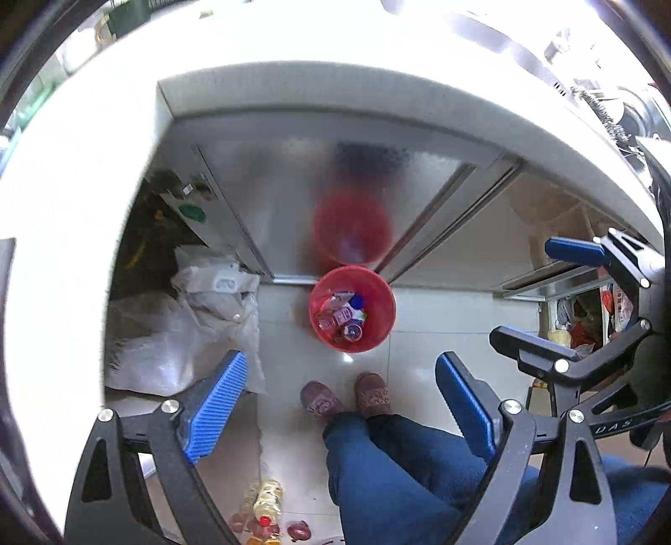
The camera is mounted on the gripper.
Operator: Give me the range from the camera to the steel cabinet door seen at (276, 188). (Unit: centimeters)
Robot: 31.9 cm
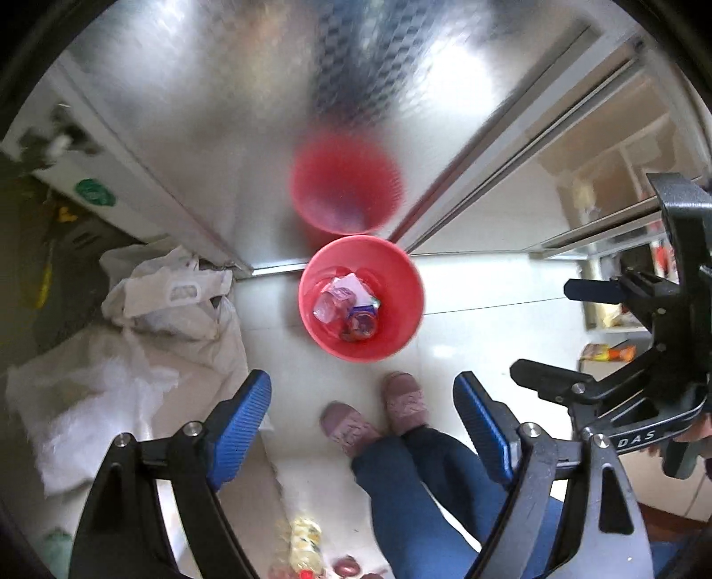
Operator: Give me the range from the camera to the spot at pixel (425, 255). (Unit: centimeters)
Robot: 74.4 cm
